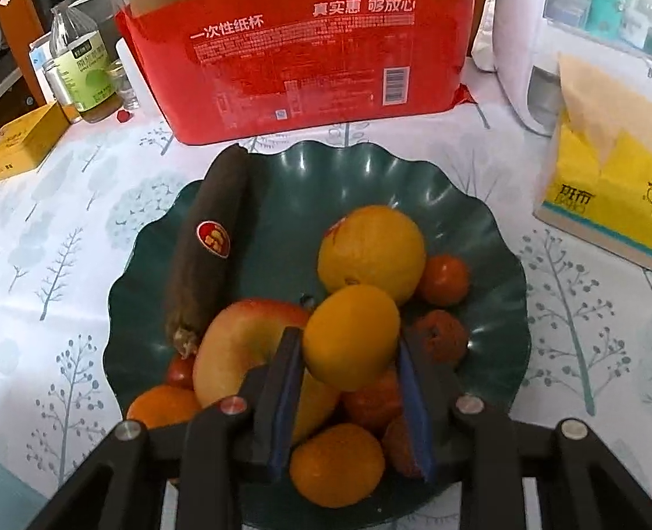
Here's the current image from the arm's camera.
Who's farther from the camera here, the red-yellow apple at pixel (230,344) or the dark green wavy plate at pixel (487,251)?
The dark green wavy plate.
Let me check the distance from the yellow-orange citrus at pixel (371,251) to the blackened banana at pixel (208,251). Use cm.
Around 10 centimeters.
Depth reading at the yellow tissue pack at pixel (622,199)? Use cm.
Around 17 centimeters.
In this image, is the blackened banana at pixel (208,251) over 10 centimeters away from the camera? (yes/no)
Yes.
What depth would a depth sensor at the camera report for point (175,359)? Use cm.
Around 17 centimeters.
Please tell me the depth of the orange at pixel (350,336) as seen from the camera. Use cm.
Around 11 centimeters.
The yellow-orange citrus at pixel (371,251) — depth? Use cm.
Around 17 centimeters.
